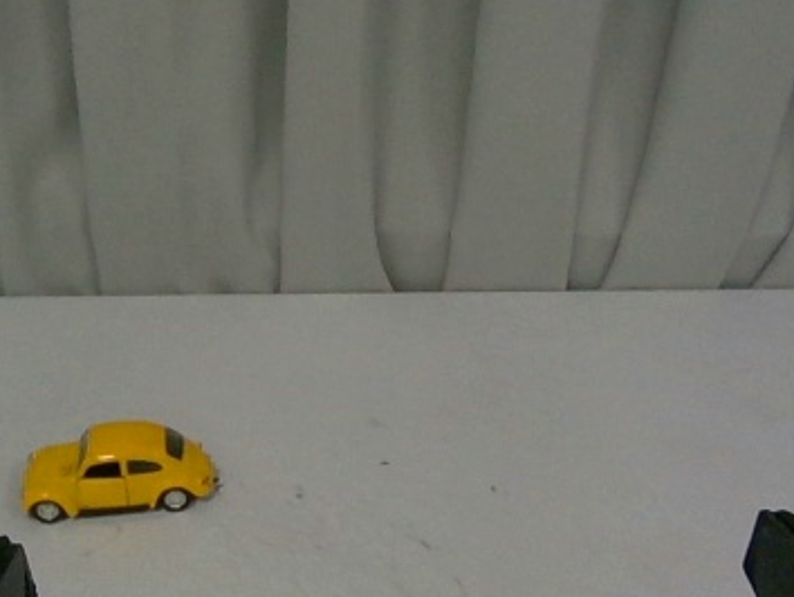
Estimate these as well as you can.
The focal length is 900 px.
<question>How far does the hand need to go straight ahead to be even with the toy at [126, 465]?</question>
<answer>Around 27.8 cm.</answer>
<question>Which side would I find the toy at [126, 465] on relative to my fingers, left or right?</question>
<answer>Left.</answer>
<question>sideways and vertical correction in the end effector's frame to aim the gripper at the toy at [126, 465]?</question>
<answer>8.5 cm left and 20.6 cm down.</answer>
